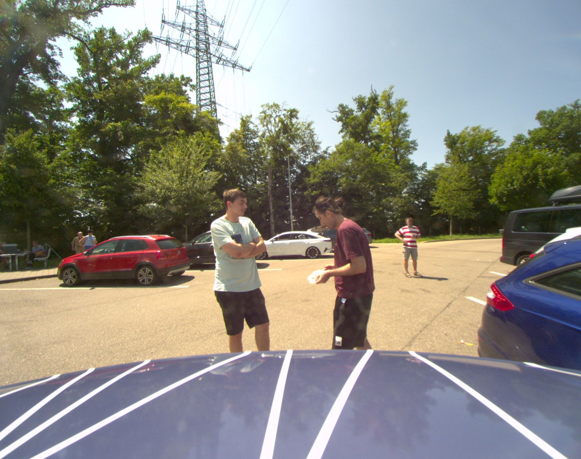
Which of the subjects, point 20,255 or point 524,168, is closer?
point 20,255

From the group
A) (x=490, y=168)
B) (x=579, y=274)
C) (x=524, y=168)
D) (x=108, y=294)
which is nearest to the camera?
(x=579, y=274)

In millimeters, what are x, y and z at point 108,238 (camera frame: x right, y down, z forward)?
(-15556, 764, 20292)

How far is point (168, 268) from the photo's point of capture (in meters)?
7.09

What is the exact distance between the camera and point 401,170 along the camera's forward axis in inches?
1326

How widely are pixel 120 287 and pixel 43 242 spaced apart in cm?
1624

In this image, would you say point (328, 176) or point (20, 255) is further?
point (328, 176)

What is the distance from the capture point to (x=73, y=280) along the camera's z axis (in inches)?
277

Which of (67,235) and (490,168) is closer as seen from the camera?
(67,235)

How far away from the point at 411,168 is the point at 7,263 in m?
40.0

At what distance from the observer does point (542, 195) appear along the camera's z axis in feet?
75.7

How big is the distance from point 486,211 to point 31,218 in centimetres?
5069

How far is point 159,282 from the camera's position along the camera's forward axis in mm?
7911

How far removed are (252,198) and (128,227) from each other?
37.5 feet

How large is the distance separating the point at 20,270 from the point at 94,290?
842 cm

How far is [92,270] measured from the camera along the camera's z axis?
22.8 ft

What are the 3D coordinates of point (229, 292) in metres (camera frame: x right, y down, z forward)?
(-0.55, 0.56, 2.11)

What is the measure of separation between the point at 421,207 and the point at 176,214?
1407 inches

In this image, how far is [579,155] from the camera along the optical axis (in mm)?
43317

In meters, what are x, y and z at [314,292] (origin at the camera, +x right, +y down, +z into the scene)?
(0.20, 0.53, 2.00)

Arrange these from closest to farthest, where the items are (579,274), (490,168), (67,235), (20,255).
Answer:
(579,274), (20,255), (67,235), (490,168)

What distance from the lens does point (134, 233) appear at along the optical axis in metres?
20.6

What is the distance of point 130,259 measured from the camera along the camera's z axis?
6878 millimetres
